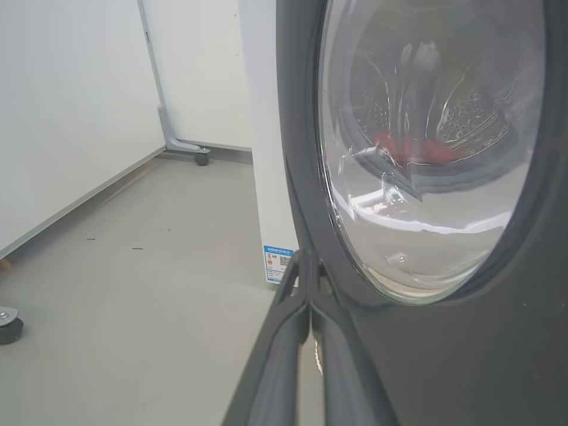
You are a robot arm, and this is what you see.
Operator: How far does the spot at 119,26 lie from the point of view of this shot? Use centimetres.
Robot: 86 centimetres
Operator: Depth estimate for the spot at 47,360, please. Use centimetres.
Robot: 54 centimetres
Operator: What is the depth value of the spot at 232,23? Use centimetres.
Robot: 85 centimetres
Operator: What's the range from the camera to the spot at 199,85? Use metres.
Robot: 1.00 metres
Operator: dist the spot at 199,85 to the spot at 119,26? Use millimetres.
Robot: 274 millimetres
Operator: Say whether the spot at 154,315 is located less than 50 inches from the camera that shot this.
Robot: yes
